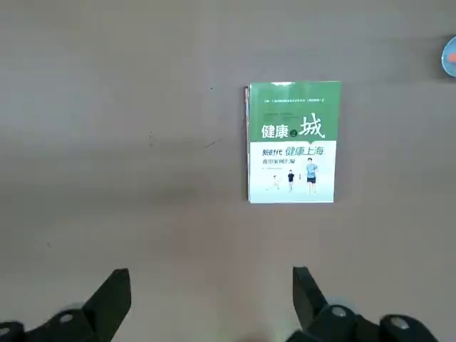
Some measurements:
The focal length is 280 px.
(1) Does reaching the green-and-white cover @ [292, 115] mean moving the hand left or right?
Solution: right
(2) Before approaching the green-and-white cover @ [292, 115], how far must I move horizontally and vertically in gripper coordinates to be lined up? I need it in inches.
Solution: 5.1 in right, then 4.7 in up
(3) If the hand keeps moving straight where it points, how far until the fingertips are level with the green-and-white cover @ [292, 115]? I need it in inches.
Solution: 15.6 in
